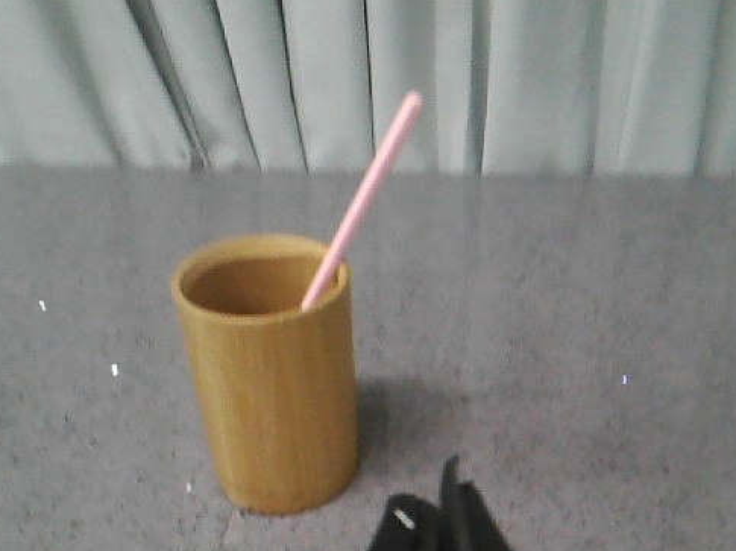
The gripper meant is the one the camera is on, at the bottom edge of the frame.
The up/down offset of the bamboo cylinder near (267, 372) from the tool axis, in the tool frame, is 6.0 centimetres down.
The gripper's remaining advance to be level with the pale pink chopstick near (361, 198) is 24.7 centimetres.
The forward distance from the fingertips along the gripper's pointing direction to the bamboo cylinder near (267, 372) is 21.4 centimetres.
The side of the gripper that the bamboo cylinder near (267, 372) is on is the left.
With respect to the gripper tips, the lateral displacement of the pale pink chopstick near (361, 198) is 3.2 centimetres to the left.
